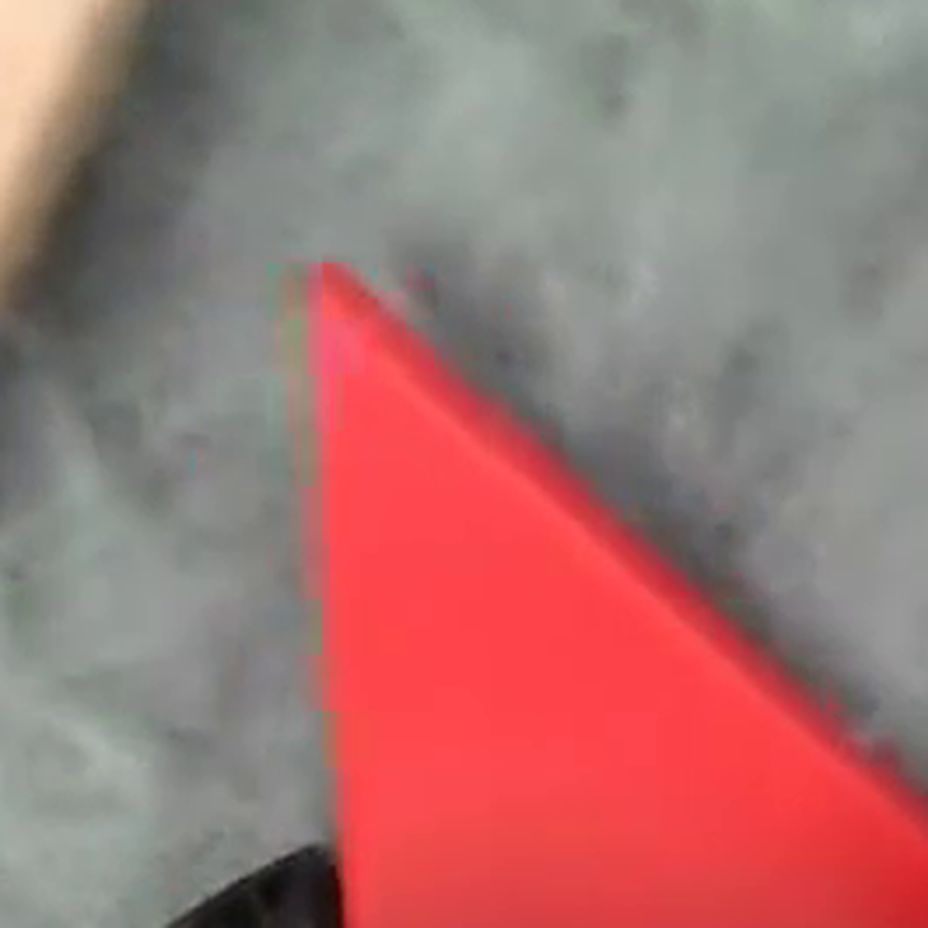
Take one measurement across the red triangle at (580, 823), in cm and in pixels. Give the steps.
Actual span ≈ 4.1 cm
Edges: (338, 840), (918, 801)
Apparent span = √((918 - 338)² + (840 - 801)²) = 581 px
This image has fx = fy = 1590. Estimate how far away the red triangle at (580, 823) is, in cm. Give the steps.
Distance from the camera = focal length × actual span / apparent span = 1590 × 4.1 / 581 = 11.2 cm
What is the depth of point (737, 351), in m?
0.106
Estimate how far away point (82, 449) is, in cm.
11.0
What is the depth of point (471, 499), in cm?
10.1
